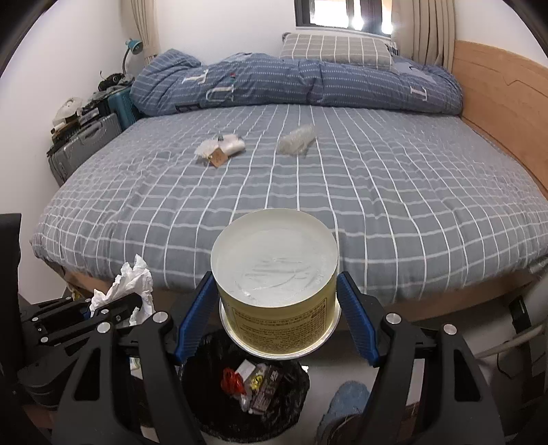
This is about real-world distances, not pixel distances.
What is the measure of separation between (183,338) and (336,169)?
389 mm

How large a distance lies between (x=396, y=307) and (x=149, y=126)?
46.24 inches

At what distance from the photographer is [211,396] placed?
38.4 cm

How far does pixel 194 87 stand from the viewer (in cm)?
82.4

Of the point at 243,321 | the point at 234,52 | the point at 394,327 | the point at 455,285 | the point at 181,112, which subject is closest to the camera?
the point at 394,327

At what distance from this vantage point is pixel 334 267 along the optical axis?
0.095 m

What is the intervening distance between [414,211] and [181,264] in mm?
373

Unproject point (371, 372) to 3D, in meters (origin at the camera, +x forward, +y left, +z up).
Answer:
(0.507, -0.298, -0.484)

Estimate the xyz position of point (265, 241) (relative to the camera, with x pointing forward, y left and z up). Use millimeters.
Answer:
(108, 7, -9)

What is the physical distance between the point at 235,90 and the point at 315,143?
59.7cm

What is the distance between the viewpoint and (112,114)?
0.791 m

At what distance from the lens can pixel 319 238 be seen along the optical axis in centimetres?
10.7

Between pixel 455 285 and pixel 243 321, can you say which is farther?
pixel 455 285

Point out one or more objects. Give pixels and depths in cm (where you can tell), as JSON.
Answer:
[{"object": "black liner", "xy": [212, 404]}, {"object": "yellow tub", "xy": [276, 291], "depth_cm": 8.9}, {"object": "clear crinkly bag", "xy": [296, 138]}, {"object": "bed", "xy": [377, 191], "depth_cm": 33.7}]

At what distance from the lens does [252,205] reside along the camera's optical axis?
0.318 metres

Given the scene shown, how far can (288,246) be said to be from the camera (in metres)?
0.104

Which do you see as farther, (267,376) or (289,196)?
(267,376)

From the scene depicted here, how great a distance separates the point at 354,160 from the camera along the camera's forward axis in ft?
1.392
